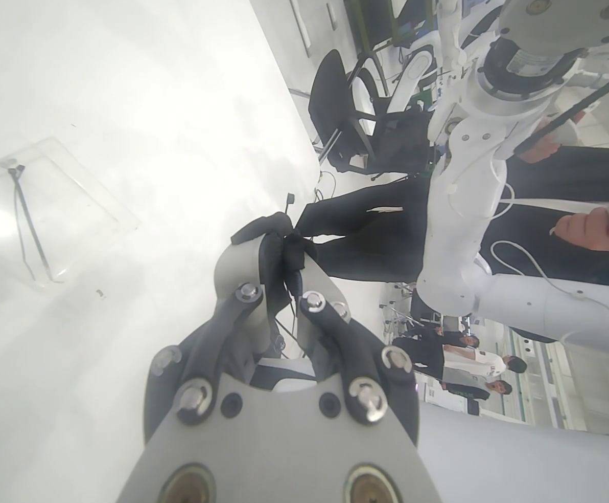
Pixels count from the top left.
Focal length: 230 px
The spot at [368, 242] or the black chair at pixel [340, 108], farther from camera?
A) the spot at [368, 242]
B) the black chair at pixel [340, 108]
B
